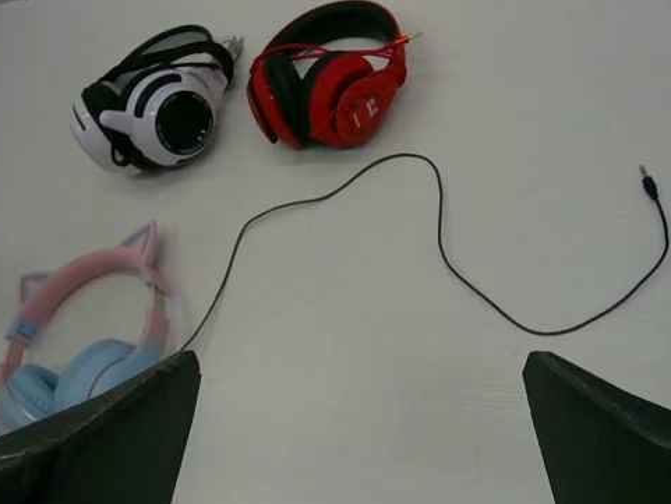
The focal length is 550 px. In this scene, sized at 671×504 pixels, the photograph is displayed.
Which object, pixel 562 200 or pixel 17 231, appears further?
pixel 17 231

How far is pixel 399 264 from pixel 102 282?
32.1 centimetres

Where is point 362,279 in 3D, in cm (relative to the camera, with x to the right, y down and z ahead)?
(2.4, 2.5, 48.7)

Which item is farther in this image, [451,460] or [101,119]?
[101,119]

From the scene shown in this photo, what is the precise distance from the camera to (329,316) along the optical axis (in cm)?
48.3

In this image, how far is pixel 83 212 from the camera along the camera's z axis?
2.111ft

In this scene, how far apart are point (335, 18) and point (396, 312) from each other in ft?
1.103

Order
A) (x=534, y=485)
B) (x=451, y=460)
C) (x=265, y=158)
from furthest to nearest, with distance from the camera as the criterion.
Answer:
(x=265, y=158) > (x=451, y=460) > (x=534, y=485)

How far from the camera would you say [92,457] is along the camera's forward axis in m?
0.096

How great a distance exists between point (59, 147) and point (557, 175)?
0.593 meters

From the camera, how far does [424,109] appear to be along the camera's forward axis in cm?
54.2

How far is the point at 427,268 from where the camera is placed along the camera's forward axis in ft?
1.544

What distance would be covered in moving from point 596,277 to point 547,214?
0.068 meters

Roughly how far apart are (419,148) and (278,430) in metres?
0.287

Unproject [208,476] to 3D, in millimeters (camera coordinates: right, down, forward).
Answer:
(-106, 189, 459)

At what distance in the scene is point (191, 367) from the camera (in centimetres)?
14.5

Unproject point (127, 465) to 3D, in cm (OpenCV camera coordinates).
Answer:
(-4.1, 4.2, 10.9)

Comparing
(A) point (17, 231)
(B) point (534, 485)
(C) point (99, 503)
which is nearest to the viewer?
(C) point (99, 503)

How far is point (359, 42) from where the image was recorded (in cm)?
60.4

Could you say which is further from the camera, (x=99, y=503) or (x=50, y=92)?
(x=50, y=92)

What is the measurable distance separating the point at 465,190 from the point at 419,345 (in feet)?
0.483

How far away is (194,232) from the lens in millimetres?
576

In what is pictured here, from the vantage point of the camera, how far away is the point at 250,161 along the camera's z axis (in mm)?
590
